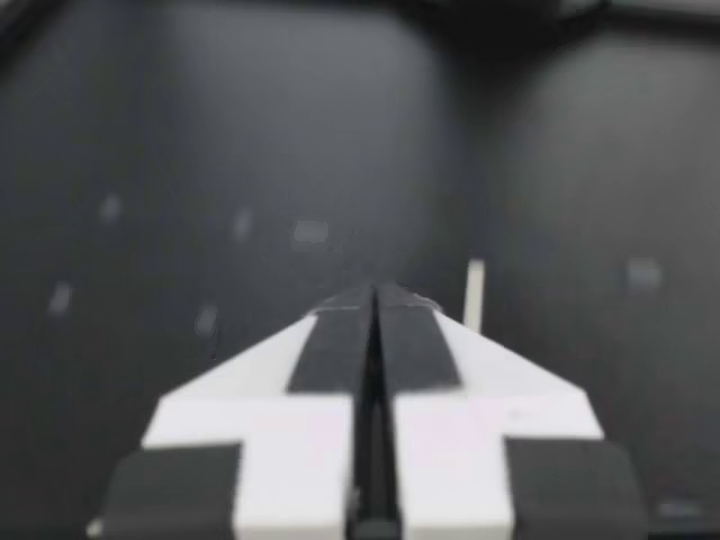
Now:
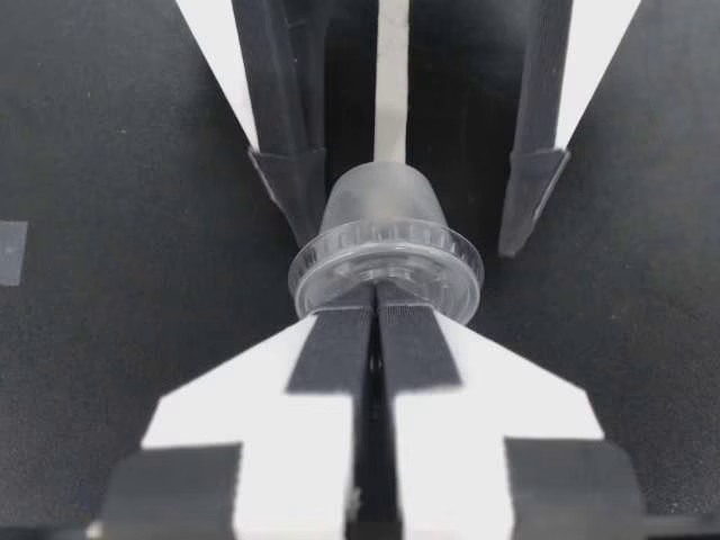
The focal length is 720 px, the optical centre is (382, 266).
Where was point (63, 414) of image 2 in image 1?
out of view
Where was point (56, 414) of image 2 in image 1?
out of view
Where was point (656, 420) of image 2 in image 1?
out of view
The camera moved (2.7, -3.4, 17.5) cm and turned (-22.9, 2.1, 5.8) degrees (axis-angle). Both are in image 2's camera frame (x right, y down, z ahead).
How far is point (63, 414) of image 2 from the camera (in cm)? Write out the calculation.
Match in image 1: out of view, so can't triangulate
Estimated depth ≈ 17.8 cm
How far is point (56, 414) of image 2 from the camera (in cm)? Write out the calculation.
Match in image 1: out of view, so can't triangulate
Estimated depth ≈ 17.8 cm
